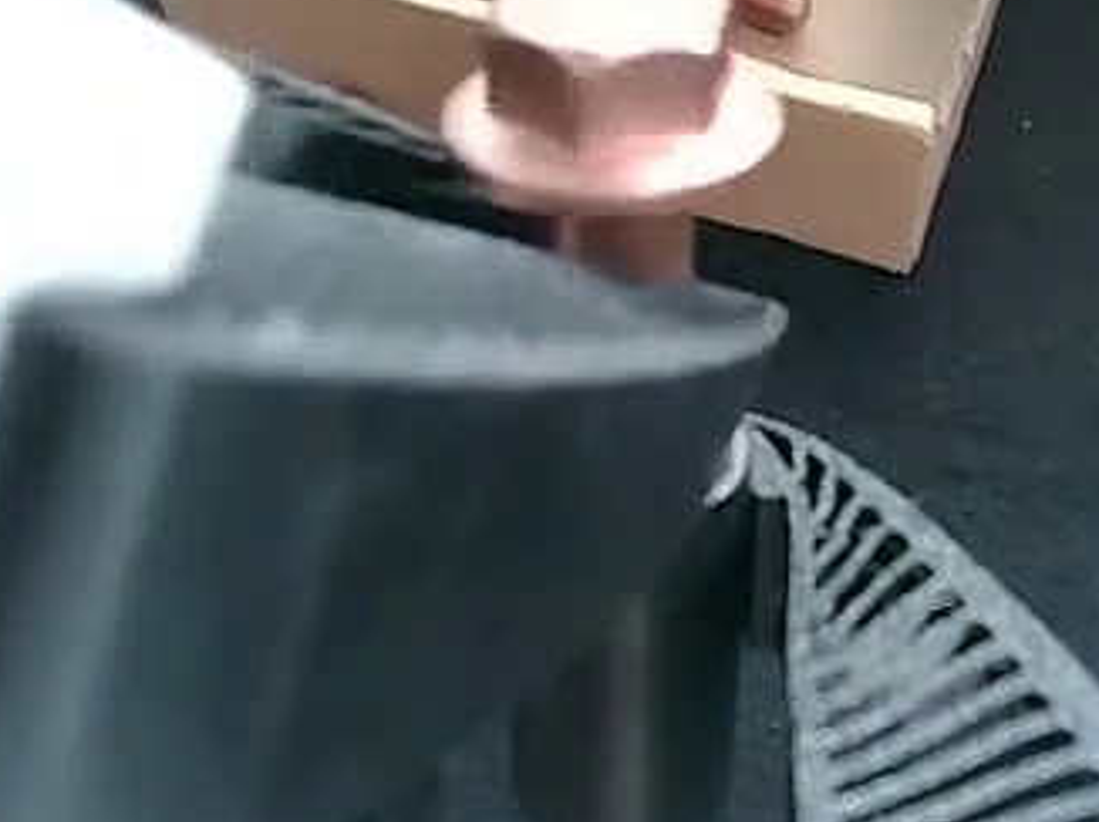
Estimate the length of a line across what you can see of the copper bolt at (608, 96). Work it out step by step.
Real size ~ 1.7 cm
Endpoints: (490, 19), (732, 178)
Apparent size = sqrt((732 - 490)**2 + (178 - 19)**2) = 290 px
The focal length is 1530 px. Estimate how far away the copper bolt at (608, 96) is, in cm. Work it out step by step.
Distance = focal length * real size / apparent size = 1530 * 1.7 / 290 = 9.0 cm
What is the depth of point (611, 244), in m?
0.089
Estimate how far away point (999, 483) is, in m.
0.264
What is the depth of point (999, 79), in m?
0.327
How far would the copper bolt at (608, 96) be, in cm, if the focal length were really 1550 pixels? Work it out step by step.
Distance = focal length * real size / apparent size = 1550 * 1.7 / 290 = 9.1 cm
